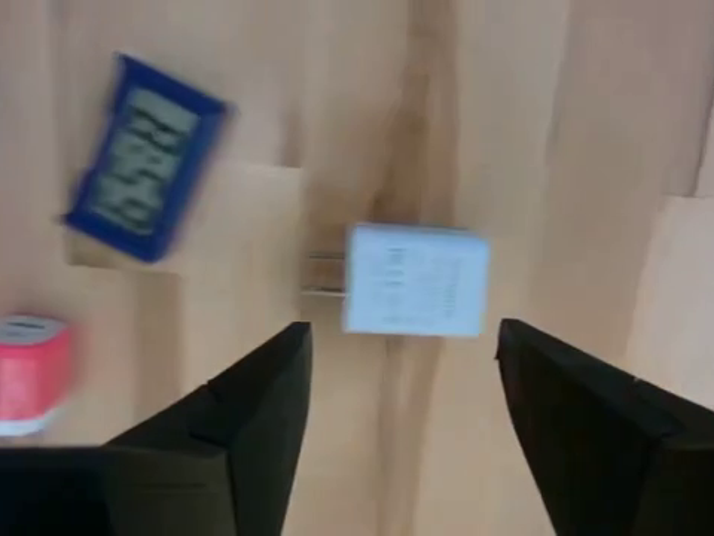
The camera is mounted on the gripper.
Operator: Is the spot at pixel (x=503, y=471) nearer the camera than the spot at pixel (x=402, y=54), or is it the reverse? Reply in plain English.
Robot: Going with the spot at pixel (x=402, y=54).
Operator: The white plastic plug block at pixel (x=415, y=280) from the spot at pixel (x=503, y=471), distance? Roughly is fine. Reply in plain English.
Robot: About 11 cm, straight-line.
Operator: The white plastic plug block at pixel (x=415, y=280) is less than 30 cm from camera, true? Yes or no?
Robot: Yes.
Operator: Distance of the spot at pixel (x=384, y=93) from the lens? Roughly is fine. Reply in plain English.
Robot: 18 cm or so.
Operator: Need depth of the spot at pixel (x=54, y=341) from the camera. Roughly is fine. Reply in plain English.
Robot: 19 cm from the camera.
